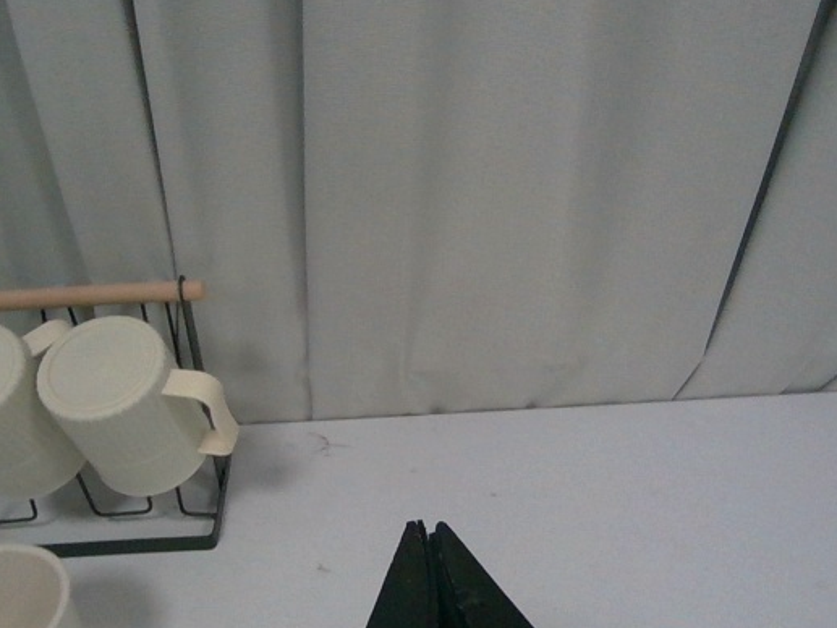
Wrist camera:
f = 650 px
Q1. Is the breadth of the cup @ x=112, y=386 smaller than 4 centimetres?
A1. No.

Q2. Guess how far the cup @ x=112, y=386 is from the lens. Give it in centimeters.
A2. About 36.5 centimetres.

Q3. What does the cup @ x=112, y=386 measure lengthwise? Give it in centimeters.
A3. About 11.8 centimetres.

